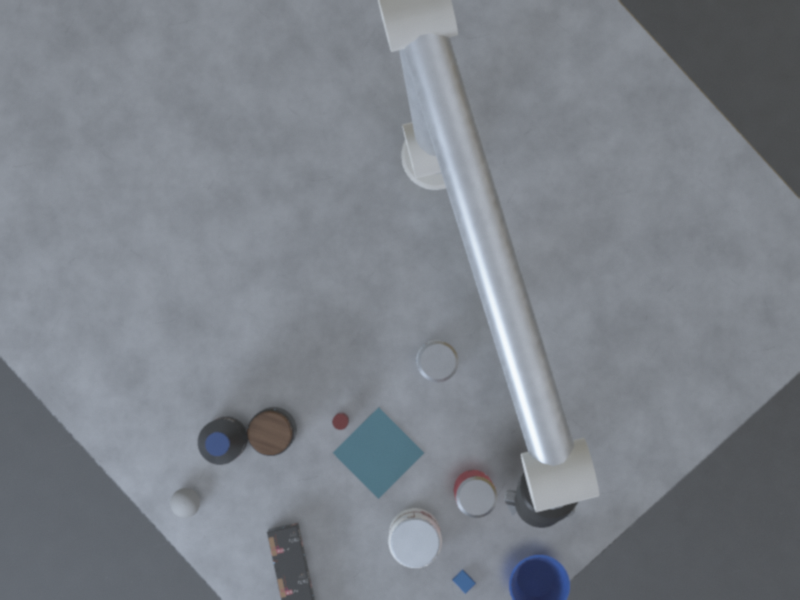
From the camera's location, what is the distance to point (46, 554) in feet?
11.466

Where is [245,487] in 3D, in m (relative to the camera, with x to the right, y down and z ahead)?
(-0.207, 0.251, 2.846)

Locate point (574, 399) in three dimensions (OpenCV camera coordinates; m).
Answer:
(0.234, 0.133, 2.848)

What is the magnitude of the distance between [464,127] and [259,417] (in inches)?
23.65

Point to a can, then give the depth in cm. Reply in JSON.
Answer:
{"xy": [475, 493], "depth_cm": 271.3}

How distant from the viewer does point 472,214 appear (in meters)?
2.344

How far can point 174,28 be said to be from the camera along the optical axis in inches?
112.31

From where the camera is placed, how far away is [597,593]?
3494 mm

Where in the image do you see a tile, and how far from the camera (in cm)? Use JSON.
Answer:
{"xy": [378, 452], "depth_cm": 284.4}

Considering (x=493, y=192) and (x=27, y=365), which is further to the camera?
(x=27, y=365)

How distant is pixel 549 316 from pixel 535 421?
462 millimetres

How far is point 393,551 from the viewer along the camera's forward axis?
8.933ft

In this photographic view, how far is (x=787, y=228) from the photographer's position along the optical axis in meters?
2.850

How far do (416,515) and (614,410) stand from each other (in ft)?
1.032

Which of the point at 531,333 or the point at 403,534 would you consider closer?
the point at 531,333

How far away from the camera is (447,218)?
2.850 meters

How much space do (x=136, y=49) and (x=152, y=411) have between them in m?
0.486

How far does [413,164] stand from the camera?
2.627 meters
